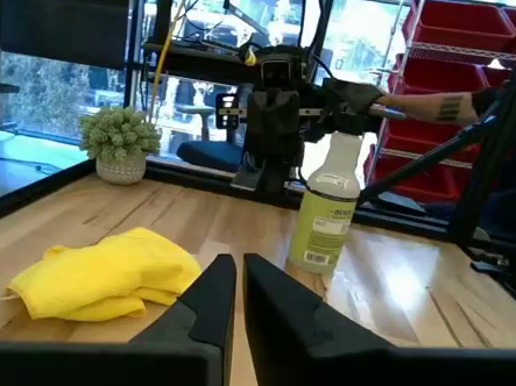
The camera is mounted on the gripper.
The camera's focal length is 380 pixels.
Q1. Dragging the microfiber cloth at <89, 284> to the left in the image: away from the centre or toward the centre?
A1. away from the centre

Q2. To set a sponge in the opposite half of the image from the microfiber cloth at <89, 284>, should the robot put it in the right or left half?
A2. right

